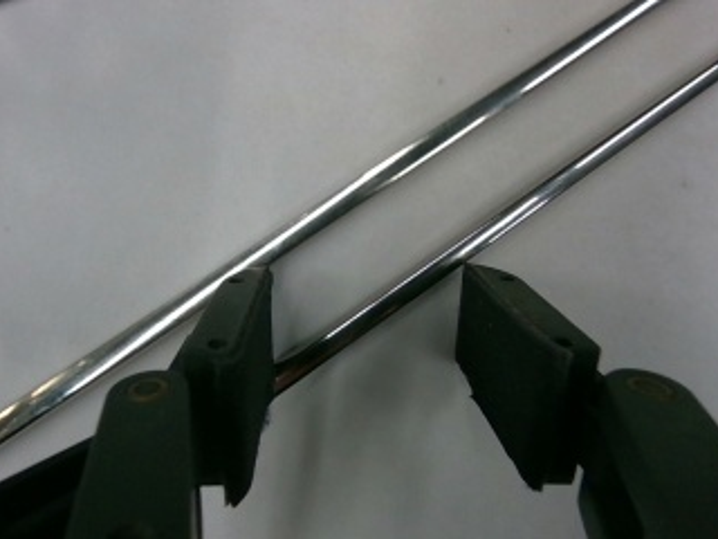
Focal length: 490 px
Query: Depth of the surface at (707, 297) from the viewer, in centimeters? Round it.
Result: 11 centimeters.
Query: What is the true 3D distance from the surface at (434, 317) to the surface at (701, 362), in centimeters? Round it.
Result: 6 centimeters.
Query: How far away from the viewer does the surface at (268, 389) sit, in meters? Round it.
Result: 0.09 meters.
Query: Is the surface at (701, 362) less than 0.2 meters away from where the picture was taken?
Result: Yes.
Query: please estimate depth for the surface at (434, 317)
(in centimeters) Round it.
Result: 11 centimeters.
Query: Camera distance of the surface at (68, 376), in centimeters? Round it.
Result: 11 centimeters.
